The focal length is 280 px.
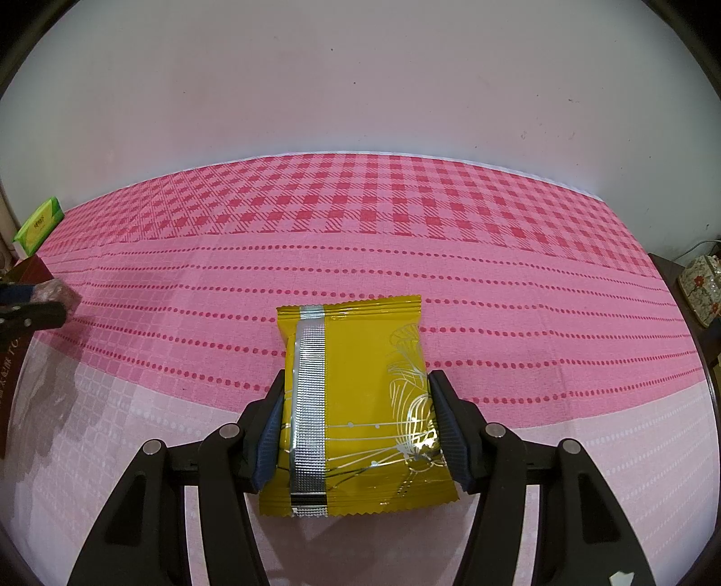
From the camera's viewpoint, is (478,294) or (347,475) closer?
(347,475)

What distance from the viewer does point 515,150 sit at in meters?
0.266

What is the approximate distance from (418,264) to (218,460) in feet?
0.495

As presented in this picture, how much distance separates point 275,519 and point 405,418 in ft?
0.226

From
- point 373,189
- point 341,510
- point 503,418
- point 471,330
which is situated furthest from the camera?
point 373,189

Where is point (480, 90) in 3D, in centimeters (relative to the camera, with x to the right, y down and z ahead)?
(13.7, -24.1, 22.0)

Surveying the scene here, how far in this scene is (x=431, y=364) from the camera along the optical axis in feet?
0.423

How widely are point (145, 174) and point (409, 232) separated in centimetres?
41.9

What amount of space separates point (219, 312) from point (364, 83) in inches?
10.80

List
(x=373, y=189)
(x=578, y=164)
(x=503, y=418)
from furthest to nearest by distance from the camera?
(x=578, y=164)
(x=373, y=189)
(x=503, y=418)

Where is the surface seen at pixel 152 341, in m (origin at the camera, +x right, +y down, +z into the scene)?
(-0.127, 0.022, 0.135)

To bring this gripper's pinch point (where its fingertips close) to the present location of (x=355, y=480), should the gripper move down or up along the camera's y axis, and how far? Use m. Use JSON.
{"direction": "down", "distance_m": 0.022}

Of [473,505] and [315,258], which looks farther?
[315,258]

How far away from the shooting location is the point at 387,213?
0.208m

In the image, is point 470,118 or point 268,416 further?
point 470,118

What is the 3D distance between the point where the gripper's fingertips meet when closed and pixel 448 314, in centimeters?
6.0

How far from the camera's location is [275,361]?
0.131m

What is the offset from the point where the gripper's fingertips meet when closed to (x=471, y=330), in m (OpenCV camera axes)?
(0.060, -0.023, 0.012)

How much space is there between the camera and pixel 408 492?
0.078 metres

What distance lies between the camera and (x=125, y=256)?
0.622 feet

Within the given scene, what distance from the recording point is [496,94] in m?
0.219

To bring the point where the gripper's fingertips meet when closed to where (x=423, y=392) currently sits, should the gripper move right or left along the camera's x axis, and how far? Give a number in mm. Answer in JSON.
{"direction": "right", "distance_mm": 24}

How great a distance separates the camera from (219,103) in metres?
0.242

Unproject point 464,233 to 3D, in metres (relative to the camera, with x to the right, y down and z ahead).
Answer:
(0.080, -0.054, 0.194)

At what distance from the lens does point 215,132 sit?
0.273 metres

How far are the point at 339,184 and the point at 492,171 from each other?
0.184 meters

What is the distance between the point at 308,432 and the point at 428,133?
32.0 centimetres
